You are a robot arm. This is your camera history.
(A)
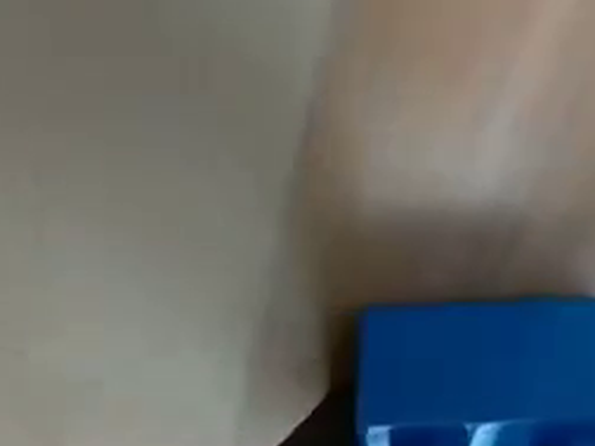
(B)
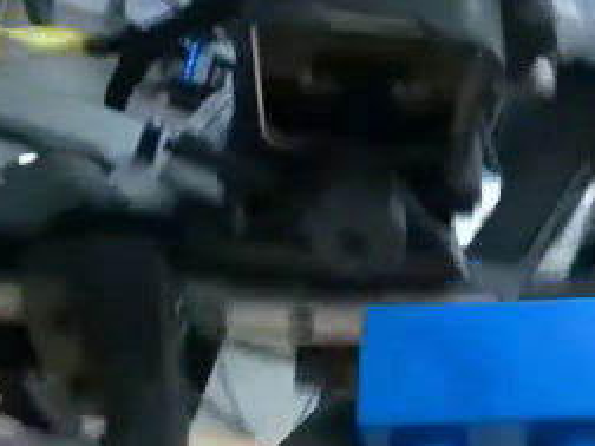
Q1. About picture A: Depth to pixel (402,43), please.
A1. It's about 7.7 cm away.

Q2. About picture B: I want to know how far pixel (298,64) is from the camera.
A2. It's about 15.7 cm away.

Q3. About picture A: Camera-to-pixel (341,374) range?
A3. About 10.6 cm.

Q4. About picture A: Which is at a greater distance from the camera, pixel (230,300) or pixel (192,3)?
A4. The farther one is pixel (230,300).

